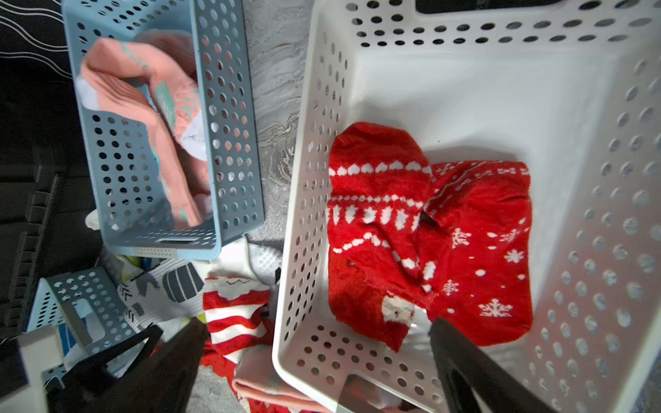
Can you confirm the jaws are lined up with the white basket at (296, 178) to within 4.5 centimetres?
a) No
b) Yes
b)
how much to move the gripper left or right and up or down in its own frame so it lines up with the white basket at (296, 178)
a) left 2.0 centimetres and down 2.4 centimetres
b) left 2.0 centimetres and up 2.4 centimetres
b)
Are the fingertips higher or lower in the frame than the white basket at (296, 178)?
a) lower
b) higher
a)
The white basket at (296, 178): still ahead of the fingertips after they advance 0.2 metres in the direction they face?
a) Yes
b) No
b)
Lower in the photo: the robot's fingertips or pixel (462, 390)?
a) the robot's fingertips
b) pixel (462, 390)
b)
